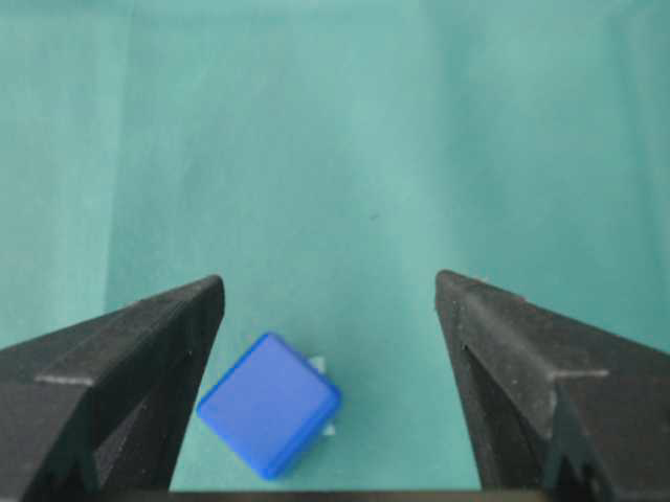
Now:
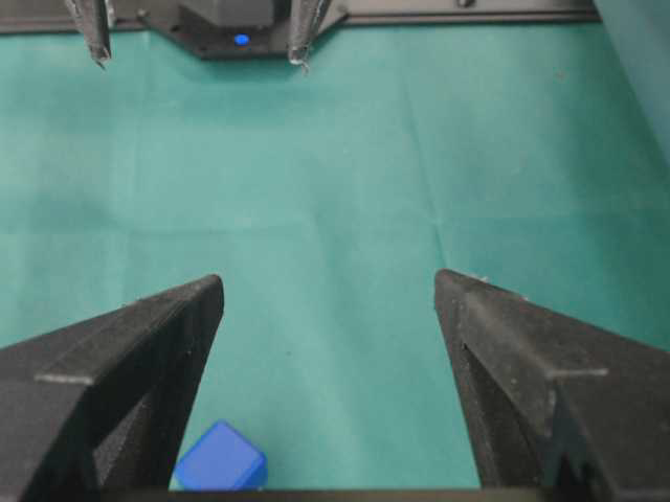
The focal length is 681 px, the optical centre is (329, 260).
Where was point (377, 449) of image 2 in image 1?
hidden
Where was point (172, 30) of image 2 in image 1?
out of view
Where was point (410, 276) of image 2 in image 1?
[567, 117]
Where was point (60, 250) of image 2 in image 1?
[40, 74]
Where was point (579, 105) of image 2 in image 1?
out of view
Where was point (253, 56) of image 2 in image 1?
out of view
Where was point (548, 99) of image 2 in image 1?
out of view
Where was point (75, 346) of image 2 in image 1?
on the gripper
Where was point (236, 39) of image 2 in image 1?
out of view
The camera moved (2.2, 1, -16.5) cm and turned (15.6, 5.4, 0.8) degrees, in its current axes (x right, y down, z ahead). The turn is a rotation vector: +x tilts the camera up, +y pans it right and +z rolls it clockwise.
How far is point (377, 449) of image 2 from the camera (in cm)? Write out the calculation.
Same point in image 1: hidden, so can't triangulate
Estimated depth ≈ 44.0 cm
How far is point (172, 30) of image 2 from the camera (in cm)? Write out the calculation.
Same point in image 1: out of view, so can't triangulate
Estimated depth ≈ 61.1 cm
